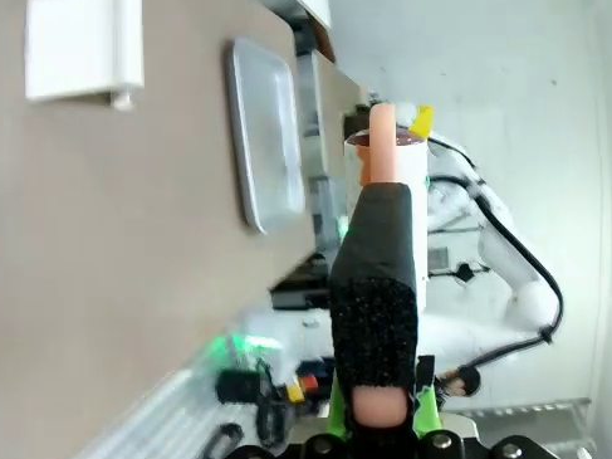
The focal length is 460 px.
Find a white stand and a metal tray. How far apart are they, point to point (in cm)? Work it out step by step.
White stand: at (84, 32), depth ≈ 33.8 cm
Metal tray: at (260, 76), depth ≈ 87.9 cm
Offset in the image plane ≈ 16.2 cm
Depth offset = 87.9 - 33.8 = 54.1 cm
Total distance = √(offset in the image plane² + depth offset²) = √(16.2² + 54.1²) = 56.5 cm
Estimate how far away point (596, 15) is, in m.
3.088
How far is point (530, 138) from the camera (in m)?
3.616
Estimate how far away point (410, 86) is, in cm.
375.1
